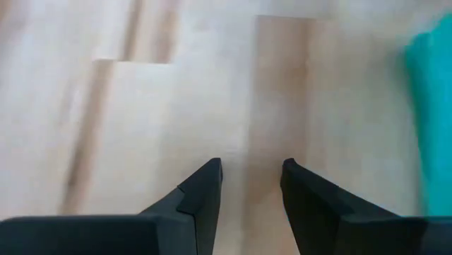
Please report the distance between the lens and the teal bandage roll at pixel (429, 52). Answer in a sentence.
The depth of the teal bandage roll at pixel (429, 52) is 0.120 metres.
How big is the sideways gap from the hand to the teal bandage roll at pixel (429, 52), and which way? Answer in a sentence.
The sideways correction needed to align the end effector with the teal bandage roll at pixel (429, 52) is 0.095 metres right.
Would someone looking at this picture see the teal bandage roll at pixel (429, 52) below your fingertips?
No.
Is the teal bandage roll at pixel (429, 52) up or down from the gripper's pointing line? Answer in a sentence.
To aim directly at the teal bandage roll at pixel (429, 52), the end effector must shift, in its own frame, up.
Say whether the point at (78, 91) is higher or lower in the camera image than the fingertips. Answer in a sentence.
In the camera image, the point at (78, 91) appears higher than the fingertips.
